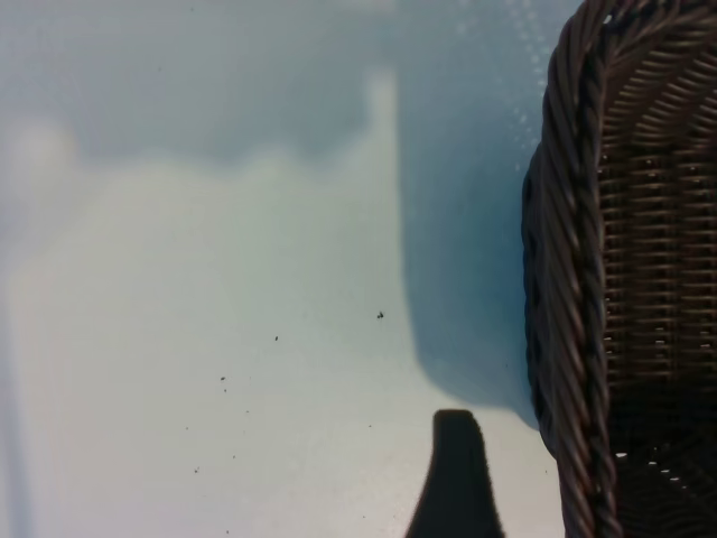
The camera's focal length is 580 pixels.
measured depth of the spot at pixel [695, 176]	25.4 centimeters
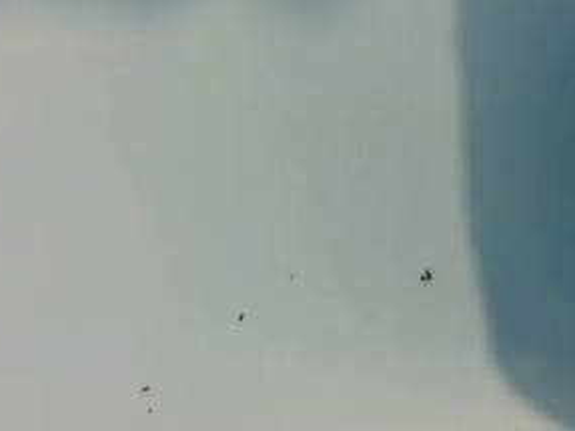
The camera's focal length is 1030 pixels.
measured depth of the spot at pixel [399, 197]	24.2 centimeters
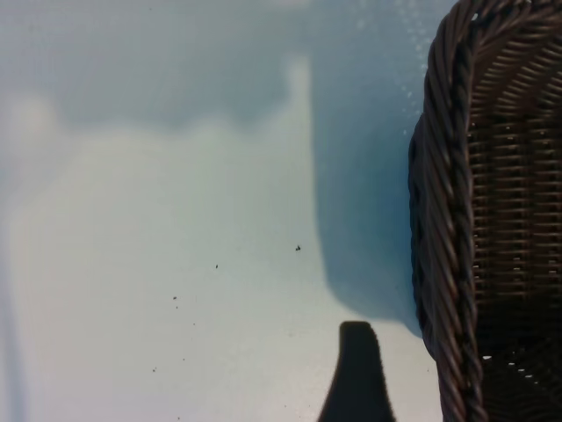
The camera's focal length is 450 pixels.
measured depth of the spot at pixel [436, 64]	16.7 centimeters
